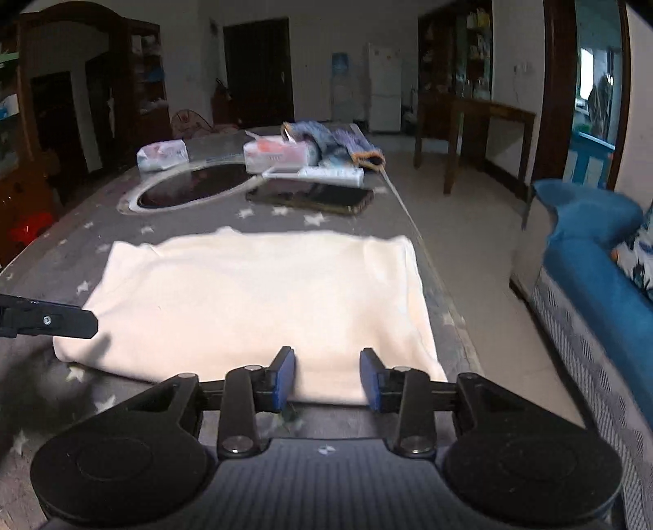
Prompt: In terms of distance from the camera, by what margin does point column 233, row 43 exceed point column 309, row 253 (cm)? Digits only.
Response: 319.5

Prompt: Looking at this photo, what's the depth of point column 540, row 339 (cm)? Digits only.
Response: 96.2

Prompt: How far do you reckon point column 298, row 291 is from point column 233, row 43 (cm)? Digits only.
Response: 510.8

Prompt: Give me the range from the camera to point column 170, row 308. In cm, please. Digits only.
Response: 18.9

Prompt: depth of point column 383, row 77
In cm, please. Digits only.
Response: 354.7

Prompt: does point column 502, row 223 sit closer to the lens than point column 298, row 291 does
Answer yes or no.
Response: No.

